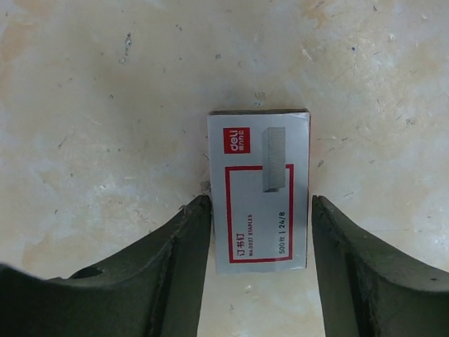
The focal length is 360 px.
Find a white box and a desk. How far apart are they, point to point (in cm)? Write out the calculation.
White box: pixel (258, 151), depth ≈ 13.7 cm
Desk: pixel (29, 85), depth ≈ 13.4 cm
Difference in the image plane ≈ 9.0 cm
Depth difference = 13.7 − 13.4 = 0.3 cm
Distance = √(difference in the image plane² + depth difference²) = √(9.0² + 0.3²) = 9.0 cm
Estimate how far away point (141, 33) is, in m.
0.13
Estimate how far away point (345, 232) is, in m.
0.10
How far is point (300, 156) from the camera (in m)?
0.14
